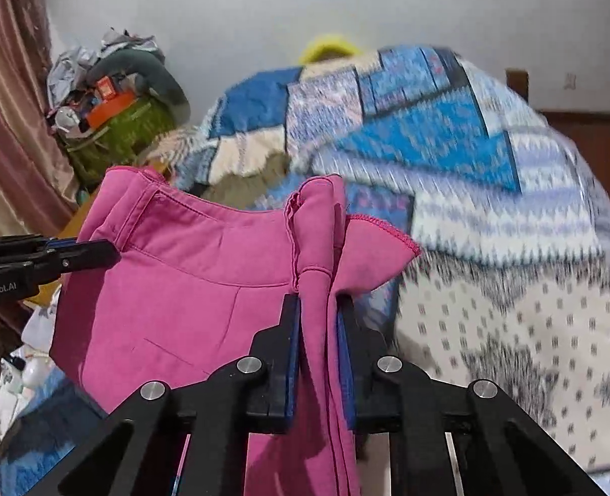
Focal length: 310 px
Prompt: How much extra distance from the camera does the surface at (x=218, y=279) have compared with the surface at (x=181, y=407) in millimetres? Roughly is fine. Format: JSON
Response: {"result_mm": 111}

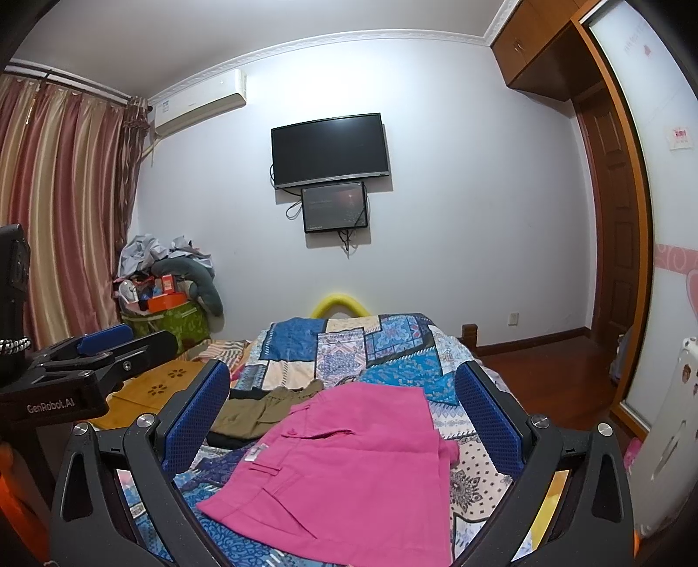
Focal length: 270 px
Prompt: How much extra distance from the camera does the surface at (x=536, y=274) have compared with the surface at (x=121, y=356) in millimetres? Roughly is fine. Format: JSON
Response: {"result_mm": 1519}

